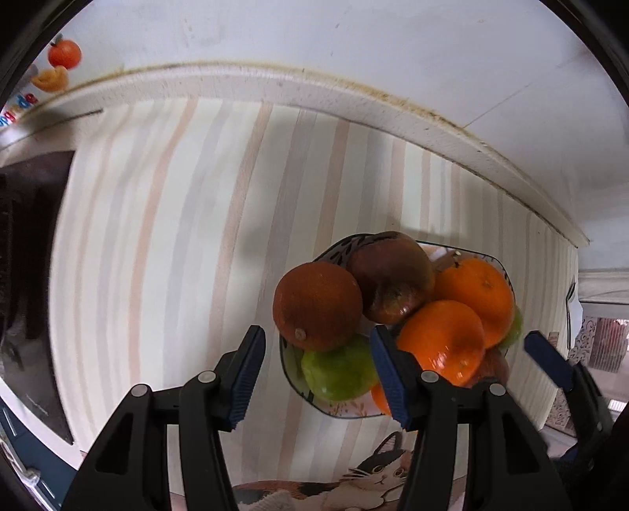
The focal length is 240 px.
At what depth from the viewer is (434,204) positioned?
0.756ft

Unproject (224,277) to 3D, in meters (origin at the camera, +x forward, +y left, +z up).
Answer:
(0.189, 0.075, -0.009)

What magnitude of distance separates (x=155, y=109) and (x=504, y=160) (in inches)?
16.18

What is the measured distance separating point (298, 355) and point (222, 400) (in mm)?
110

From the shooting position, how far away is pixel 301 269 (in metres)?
0.14

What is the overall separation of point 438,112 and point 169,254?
0.946 feet

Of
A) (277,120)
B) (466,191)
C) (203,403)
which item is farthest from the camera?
(466,191)

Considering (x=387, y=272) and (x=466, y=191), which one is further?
(x=466, y=191)

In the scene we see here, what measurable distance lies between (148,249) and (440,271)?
0.26 m

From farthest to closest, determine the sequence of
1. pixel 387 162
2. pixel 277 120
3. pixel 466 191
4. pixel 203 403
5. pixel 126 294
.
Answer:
pixel 466 191
pixel 387 162
pixel 277 120
pixel 126 294
pixel 203 403

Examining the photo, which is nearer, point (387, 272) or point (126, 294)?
point (387, 272)

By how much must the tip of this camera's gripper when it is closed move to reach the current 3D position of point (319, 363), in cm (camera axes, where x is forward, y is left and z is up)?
(1.7, -0.2, -2.8)

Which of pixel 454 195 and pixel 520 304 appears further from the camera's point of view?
pixel 520 304

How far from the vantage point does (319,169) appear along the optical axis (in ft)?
0.68

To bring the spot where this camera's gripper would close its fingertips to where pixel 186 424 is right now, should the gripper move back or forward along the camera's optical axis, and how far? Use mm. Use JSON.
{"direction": "back", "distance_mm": 83}

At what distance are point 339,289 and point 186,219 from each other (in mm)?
145

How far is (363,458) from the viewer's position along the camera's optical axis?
206 mm

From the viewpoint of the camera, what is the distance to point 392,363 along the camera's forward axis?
85 mm

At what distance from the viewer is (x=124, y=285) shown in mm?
170

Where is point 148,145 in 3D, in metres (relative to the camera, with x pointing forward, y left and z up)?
(0.175, 0.167, 0.120)

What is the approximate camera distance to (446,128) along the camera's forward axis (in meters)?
0.19

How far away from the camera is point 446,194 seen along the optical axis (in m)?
0.23

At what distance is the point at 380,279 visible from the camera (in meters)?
0.14

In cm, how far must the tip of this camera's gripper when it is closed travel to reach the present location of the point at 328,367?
3.4

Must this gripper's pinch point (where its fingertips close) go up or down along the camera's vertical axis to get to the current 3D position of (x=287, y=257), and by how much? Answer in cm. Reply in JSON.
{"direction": "up", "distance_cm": 4.2}

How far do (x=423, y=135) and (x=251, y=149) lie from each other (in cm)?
17.6

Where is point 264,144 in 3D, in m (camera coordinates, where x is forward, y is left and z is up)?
(0.198, 0.047, 0.112)
